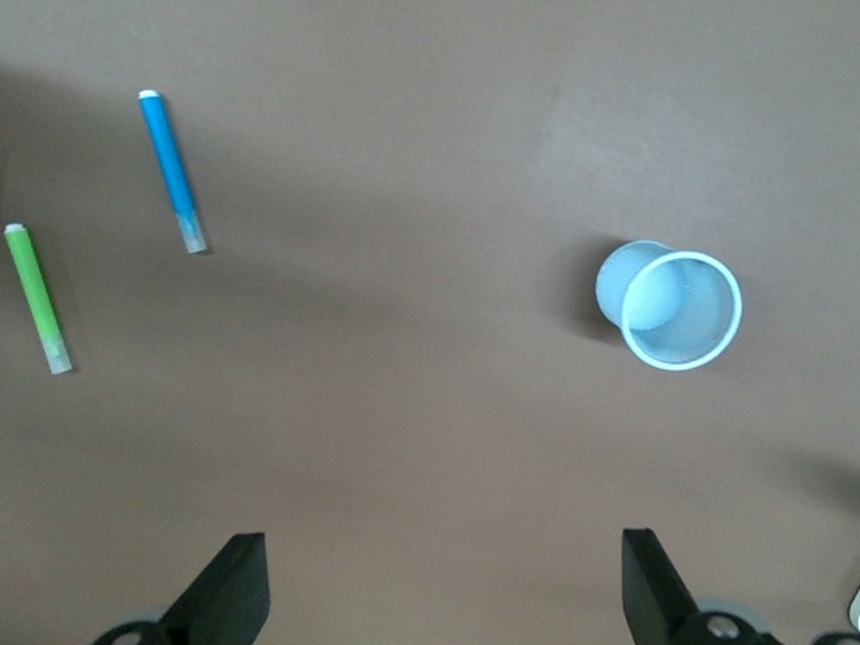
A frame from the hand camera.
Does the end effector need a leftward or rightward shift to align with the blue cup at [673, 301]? Right, as far as I can tell.
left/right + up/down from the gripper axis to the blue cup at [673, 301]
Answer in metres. Move 0.178 metres right and 0.037 metres up.
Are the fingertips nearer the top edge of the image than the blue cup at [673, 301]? No.
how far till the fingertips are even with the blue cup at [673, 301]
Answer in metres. Still 0.365 metres.
